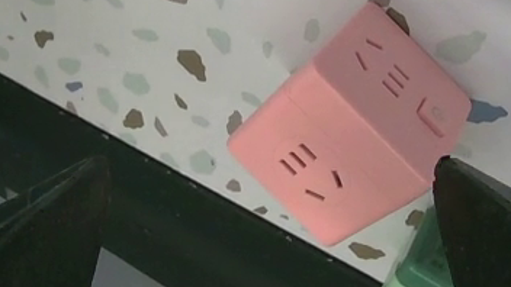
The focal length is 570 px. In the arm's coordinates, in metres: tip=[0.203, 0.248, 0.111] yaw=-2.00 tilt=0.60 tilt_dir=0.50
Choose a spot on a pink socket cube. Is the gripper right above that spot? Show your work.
Pink socket cube: at (346, 144)
Going straight down, the gripper lands at: (347, 87)
Offset right in the picture ≈ 0.003 m
Offset up in the picture ≈ -0.018 m
Picture right, in the arm's axes = (cos(yaw), sin(yaw)) = (cos(-2.00), sin(-2.00)) = (-0.416, -0.909)
Picture up, in the arm's axes = (-sin(yaw), cos(yaw)) = (0.909, -0.416)
Move = offset right × picture right + offset up × picture up = 0.003 × (-0.416, -0.909) + (-0.018) × (0.909, -0.416) = (-0.018, 0.005) m
Goal = tip + move = (0.203, 0.248) + (-0.018, 0.005) = (0.185, 0.253) m
Length of the move = √((-0.018)² + 0.005²) = 0.019 m
Lined up (within 0.02 m)? 0.019 < 0.02, so yes
